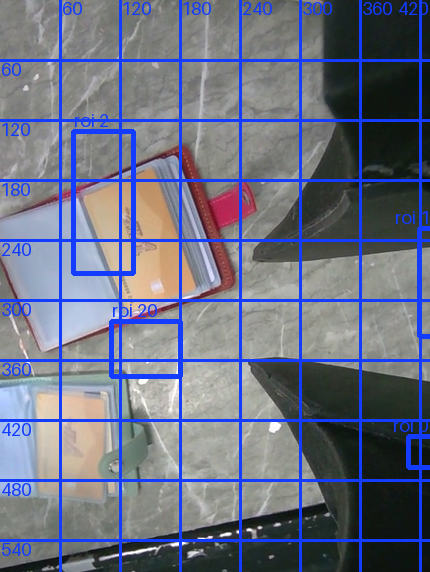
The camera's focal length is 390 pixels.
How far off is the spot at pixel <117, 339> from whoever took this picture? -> Around 294 millimeters
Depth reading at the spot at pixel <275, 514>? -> Around 305 millimeters
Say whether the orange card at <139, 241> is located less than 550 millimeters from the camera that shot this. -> Yes
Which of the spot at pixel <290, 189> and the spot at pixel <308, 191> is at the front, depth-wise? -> The spot at pixel <308, 191>
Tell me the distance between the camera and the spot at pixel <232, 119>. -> Around 269 millimeters
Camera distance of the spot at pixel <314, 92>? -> Around 263 millimeters
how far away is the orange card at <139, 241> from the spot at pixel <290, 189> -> Around 109 millimeters
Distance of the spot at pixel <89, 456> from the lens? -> Around 298 millimeters
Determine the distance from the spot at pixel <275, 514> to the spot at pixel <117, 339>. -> Around 189 millimeters
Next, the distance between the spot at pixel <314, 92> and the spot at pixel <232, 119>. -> Around 57 millimeters
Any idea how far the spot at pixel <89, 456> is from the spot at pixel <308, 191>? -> Around 285 millimeters
